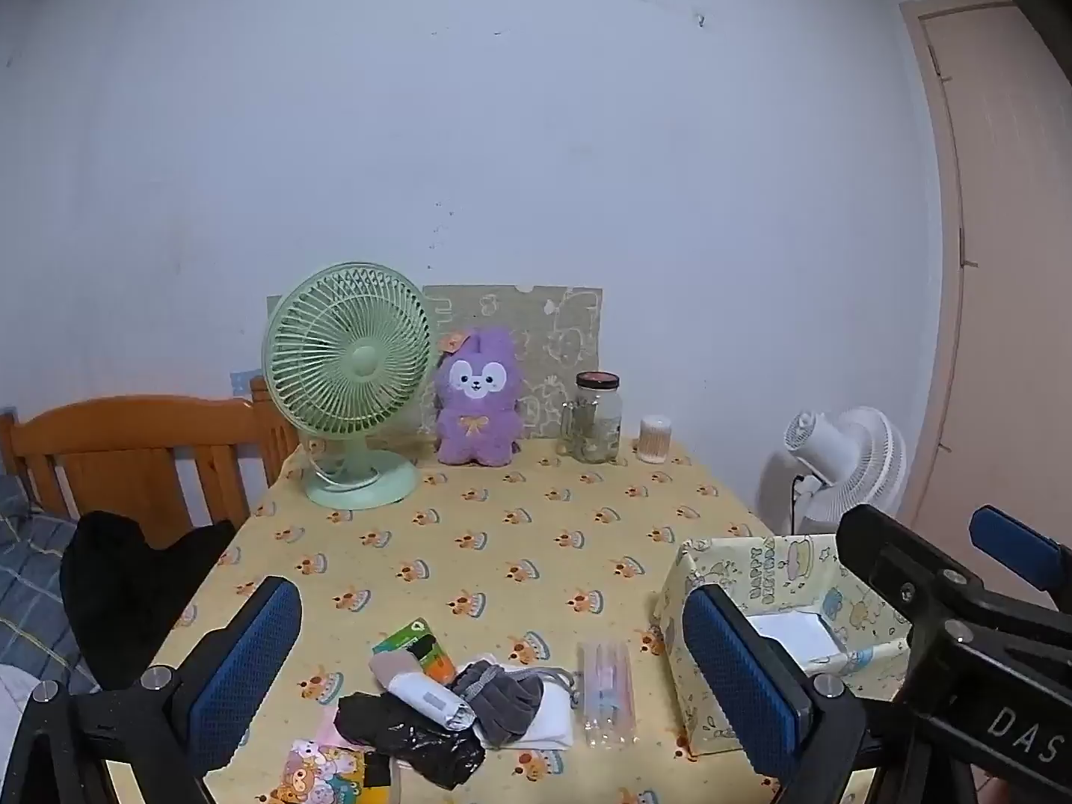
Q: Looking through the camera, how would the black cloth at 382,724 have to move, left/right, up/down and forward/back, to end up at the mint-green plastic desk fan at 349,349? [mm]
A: 86 left / 293 up / 231 forward
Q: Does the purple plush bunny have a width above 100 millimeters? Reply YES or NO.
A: YES
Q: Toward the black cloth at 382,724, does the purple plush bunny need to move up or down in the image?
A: down
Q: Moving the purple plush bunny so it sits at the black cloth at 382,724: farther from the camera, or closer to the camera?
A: closer
